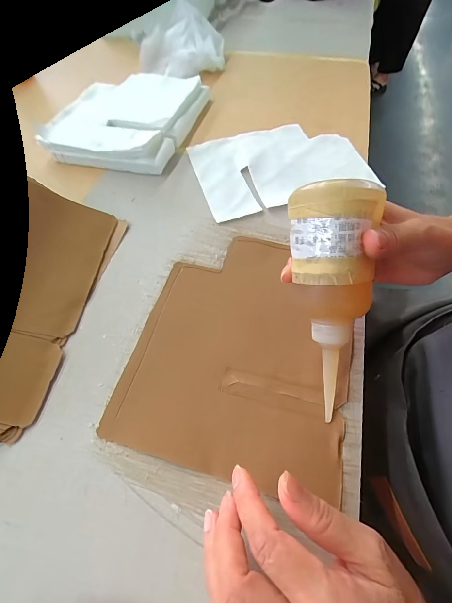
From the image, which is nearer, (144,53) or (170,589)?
(170,589)

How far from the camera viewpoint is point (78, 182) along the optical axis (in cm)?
44.0

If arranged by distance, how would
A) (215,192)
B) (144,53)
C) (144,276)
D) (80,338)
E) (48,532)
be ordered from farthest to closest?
(144,53) > (215,192) > (144,276) > (80,338) > (48,532)

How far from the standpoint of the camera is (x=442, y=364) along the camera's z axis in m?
0.275

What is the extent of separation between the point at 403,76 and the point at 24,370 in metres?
2.695

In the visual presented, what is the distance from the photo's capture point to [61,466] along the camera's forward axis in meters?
0.242

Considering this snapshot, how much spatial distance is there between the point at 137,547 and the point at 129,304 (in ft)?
0.666

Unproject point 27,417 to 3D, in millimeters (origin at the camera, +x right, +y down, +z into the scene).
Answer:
(-167, 97, 261)

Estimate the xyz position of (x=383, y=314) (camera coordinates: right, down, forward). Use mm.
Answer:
(207, 17, 408)

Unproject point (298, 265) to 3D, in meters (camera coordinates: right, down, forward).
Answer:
(0.052, -0.026, 0.226)

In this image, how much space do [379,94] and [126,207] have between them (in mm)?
2226

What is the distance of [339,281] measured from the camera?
0.682ft

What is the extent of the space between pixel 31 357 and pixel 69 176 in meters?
0.285

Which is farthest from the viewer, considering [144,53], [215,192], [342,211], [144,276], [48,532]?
[144,53]

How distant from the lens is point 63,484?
0.773ft

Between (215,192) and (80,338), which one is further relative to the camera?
(215,192)

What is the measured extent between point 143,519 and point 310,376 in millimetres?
168

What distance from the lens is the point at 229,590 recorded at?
15.4cm

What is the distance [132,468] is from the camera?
0.239 meters

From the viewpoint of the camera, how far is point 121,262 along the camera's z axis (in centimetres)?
35.5

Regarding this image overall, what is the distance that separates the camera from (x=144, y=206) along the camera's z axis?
1.314 ft

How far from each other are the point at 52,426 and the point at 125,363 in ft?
0.247
